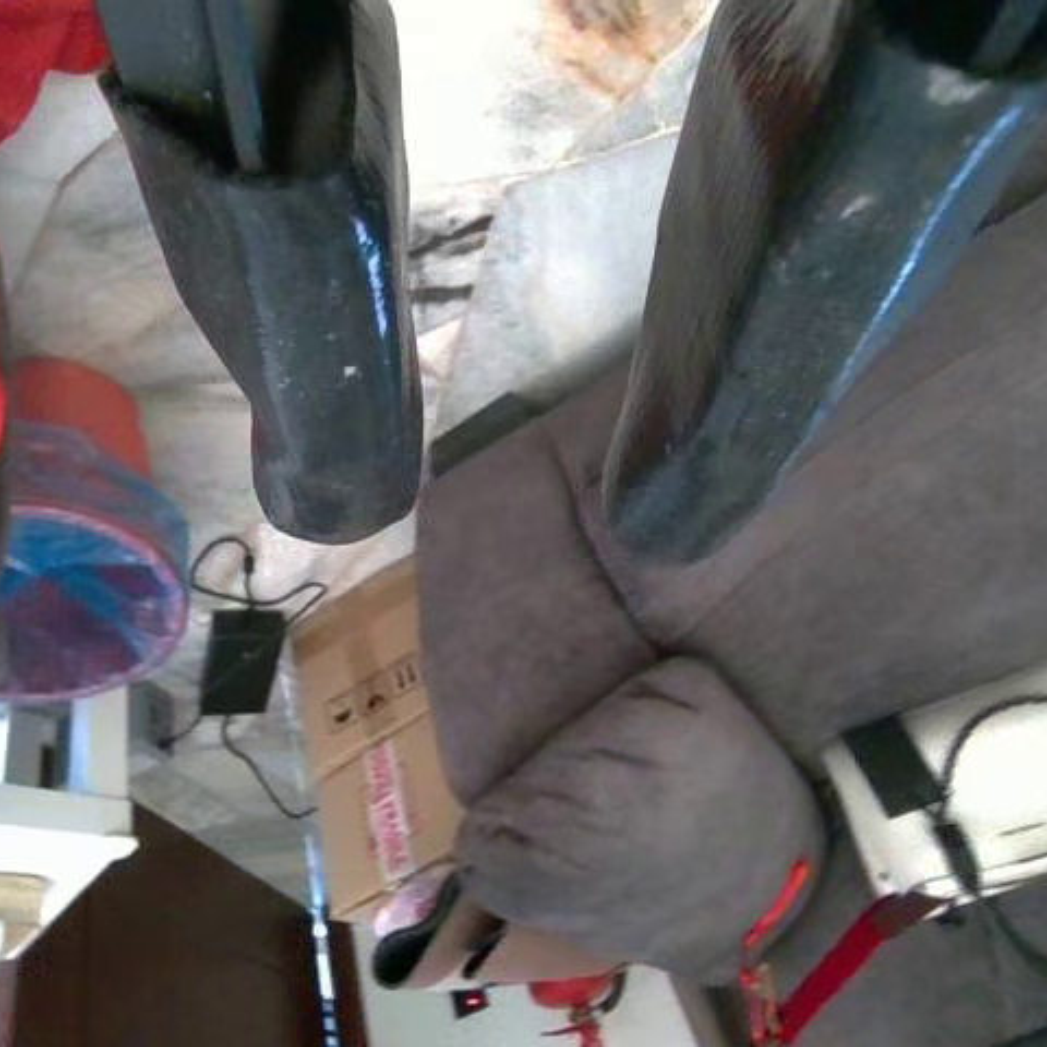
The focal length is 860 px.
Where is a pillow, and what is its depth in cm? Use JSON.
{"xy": [657, 827], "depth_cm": 69.3}
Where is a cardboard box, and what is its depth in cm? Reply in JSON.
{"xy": [389, 812], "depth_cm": 103.0}
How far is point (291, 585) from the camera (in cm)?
119.4
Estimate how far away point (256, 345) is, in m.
0.06
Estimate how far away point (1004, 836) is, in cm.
81.7
